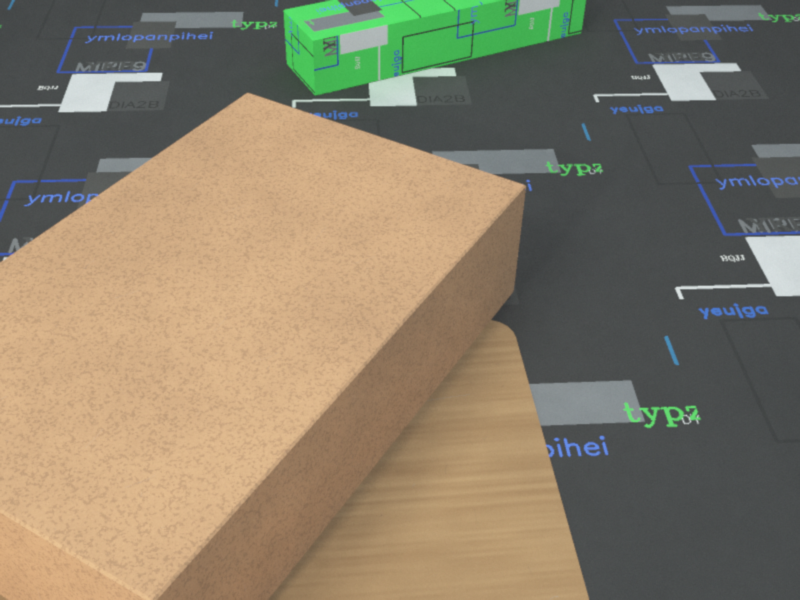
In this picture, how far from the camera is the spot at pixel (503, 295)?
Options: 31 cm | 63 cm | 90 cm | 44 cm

44 cm

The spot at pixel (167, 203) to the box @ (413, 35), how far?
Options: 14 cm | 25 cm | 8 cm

25 cm

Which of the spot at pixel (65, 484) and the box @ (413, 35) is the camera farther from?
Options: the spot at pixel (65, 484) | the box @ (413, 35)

the box @ (413, 35)

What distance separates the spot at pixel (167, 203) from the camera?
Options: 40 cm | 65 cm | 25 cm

40 cm

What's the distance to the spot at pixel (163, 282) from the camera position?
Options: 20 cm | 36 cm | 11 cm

36 cm

